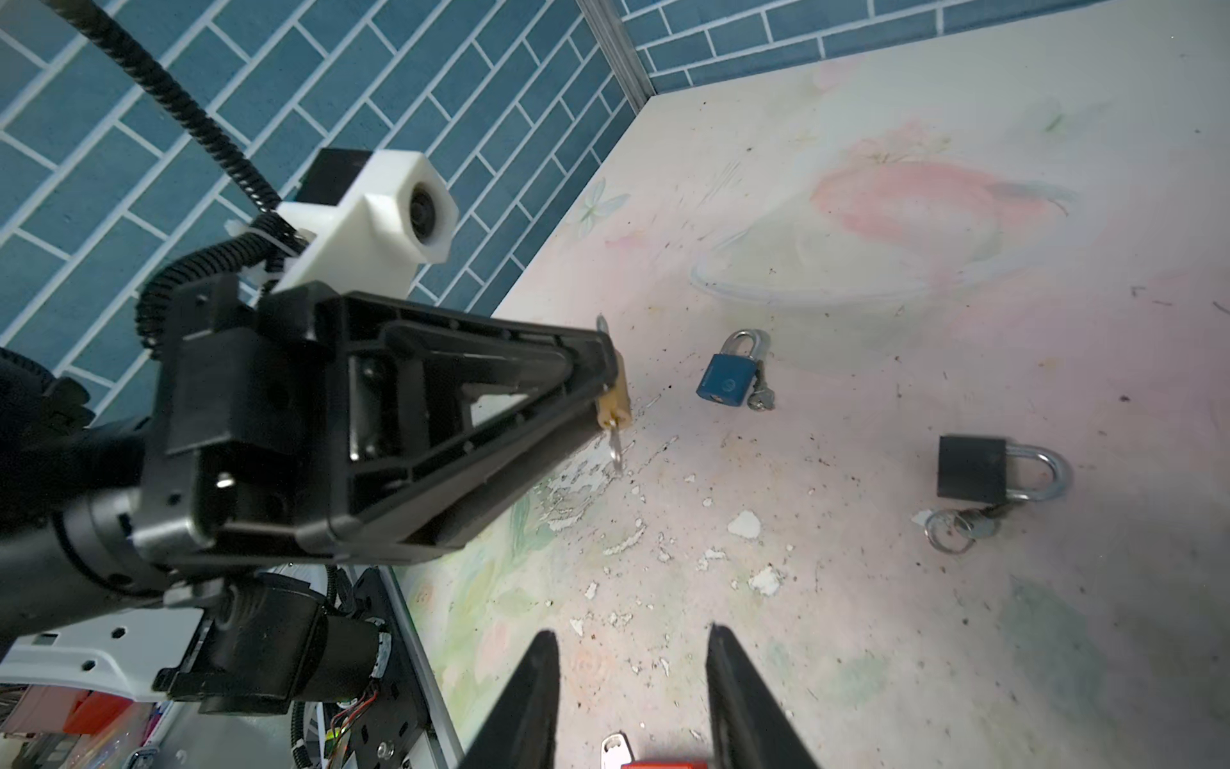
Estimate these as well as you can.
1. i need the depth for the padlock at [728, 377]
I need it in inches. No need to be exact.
13
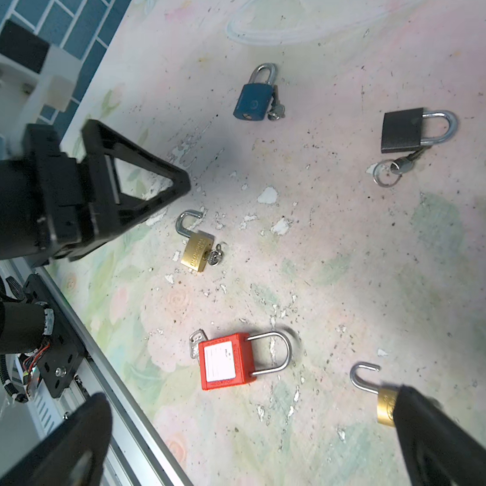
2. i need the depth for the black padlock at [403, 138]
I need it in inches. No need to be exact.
9
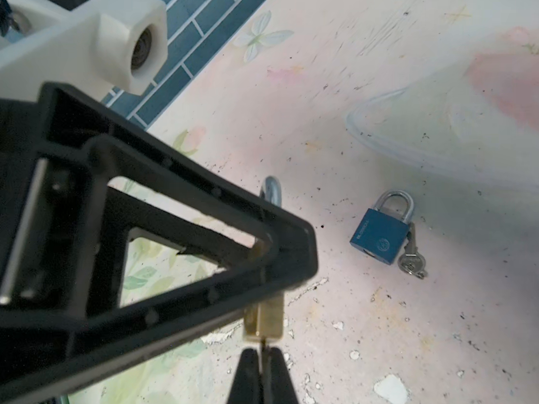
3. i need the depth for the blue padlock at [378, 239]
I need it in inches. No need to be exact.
11
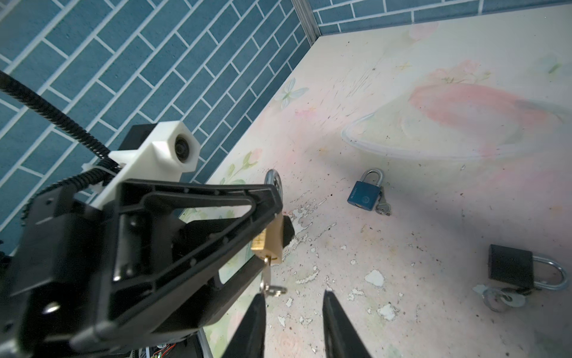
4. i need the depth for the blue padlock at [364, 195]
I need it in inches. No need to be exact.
12
